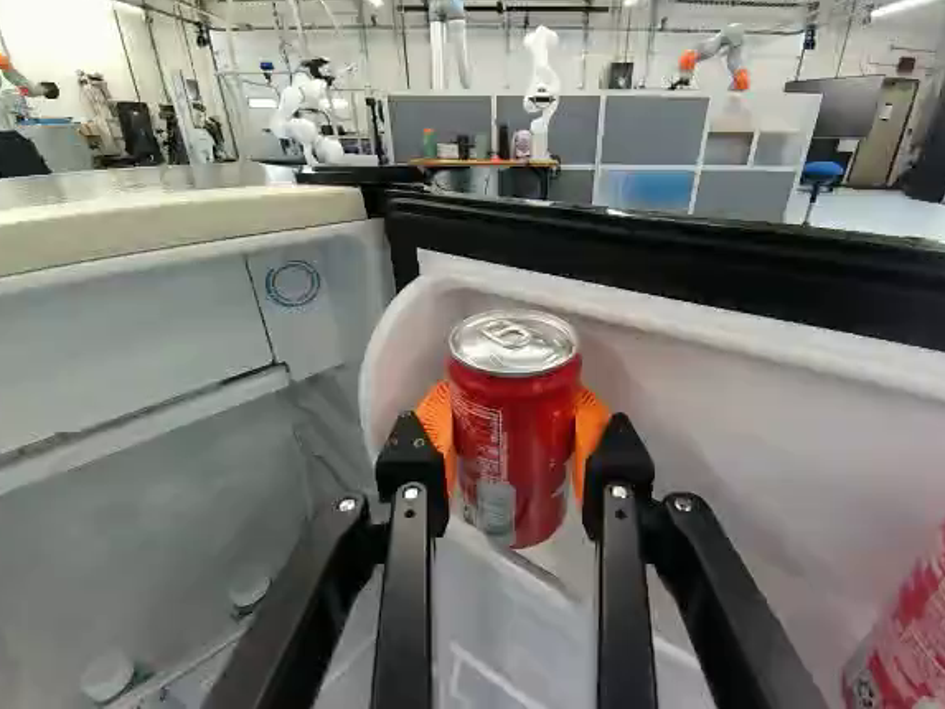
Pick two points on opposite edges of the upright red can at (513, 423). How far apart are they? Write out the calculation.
Actual size ≈ 11.6 cm
Opposite edges: (513, 310), (513, 546)
Size in pixels = 546 - 310 = 236 px
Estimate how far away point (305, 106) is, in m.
2.149
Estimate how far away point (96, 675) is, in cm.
35.6
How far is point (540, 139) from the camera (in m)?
2.790
